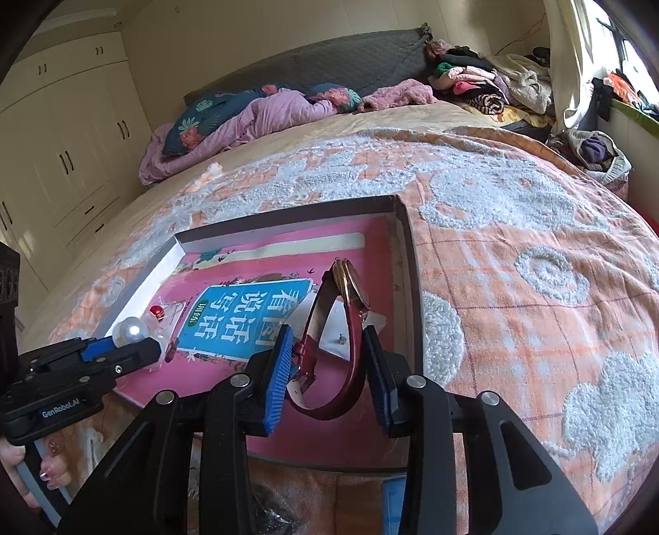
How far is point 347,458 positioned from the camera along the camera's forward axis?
0.105m

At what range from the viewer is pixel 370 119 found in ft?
2.885

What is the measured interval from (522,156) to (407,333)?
434 mm

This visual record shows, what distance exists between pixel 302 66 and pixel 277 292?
6.543 ft

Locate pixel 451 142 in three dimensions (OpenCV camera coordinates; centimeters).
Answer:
(26.3, -27.4, 44.3)

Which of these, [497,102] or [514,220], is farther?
[497,102]

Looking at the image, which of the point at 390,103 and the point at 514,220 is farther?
the point at 390,103

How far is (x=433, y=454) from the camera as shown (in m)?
0.044

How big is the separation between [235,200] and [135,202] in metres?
1.138

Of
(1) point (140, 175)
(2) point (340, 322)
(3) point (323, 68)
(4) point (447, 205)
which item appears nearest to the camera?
(2) point (340, 322)

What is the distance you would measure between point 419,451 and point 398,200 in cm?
21.2

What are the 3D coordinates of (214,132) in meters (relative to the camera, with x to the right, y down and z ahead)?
(-0.661, -0.813, 1.222)

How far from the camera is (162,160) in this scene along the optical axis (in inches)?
48.97

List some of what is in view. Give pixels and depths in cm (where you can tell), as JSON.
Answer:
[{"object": "wardrobe", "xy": [70, 140]}, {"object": "dark red wristwatch", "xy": [350, 296], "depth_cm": 12.0}, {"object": "box", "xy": [408, 255]}]

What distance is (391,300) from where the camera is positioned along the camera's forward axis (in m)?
0.182

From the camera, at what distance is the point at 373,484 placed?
0.095 meters

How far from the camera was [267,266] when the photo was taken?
25.4 cm

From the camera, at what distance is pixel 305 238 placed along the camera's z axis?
0.889ft
